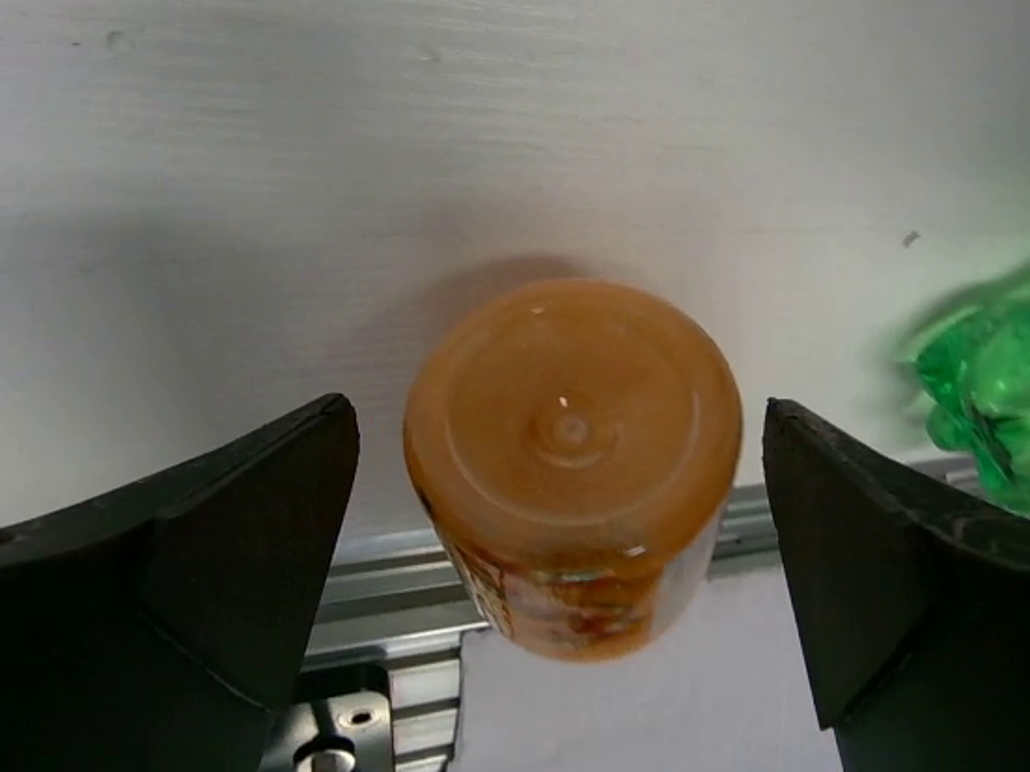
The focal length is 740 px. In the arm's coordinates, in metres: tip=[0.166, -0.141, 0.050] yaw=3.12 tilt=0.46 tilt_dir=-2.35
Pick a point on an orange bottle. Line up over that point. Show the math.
Orange bottle: at (573, 437)
Where the gripper would land: (556, 413)
Error right in the image ≈ 0.000 m
Error up in the image ≈ 0.004 m
Image right, in the arm's axes = (cos(yaw), sin(yaw)) = (cos(3.12), sin(3.12)) = (-1.000, 0.022)
Image up, in the arm's axes = (-sin(yaw), cos(yaw)) = (-0.022, -1.000)
Move = error right · image right + error up · image up = 0.000 · (-1.000, 0.022) + 0.004 · (-0.022, -1.000) = (0.000, -0.004) m
New position = tip + move = (0.166, -0.141) + (0.000, -0.004) = (0.166, -0.145) m
Distance to move = √(0.000² + (-0.004)²) = 0.004 m
Lined up already (within 0.02 m)? 0.004 < 0.02, so yes
